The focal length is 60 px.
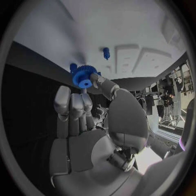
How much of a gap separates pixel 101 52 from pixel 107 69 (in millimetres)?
75

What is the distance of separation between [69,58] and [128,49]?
0.143m

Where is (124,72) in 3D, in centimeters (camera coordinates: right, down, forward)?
(10.7, -7.8, 18.4)

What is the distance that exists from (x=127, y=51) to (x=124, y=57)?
1.7 cm

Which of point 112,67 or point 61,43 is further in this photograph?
point 112,67

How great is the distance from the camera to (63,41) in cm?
7.3

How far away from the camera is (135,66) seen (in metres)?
0.140

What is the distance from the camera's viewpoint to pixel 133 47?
0.081m

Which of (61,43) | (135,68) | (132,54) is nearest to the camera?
(61,43)

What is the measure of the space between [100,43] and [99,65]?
74mm

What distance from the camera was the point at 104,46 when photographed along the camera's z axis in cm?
9.6

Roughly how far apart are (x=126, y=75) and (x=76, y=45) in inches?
8.22

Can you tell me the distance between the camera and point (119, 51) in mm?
98

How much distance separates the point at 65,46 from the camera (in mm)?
84

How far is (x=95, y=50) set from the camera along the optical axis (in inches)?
4.20

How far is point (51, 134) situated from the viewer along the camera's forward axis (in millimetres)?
403

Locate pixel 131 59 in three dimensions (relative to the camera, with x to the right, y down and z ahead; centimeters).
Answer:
(9.2, -8.2, 11.6)

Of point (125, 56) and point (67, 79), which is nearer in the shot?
point (125, 56)

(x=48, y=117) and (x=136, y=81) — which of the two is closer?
(x=136, y=81)

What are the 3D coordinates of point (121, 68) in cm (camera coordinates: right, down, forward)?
(8.3, -7.8, 15.8)

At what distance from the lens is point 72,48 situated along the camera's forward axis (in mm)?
93

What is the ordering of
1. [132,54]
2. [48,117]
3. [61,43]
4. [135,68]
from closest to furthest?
1. [61,43]
2. [132,54]
3. [135,68]
4. [48,117]

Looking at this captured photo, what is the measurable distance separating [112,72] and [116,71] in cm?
2.6
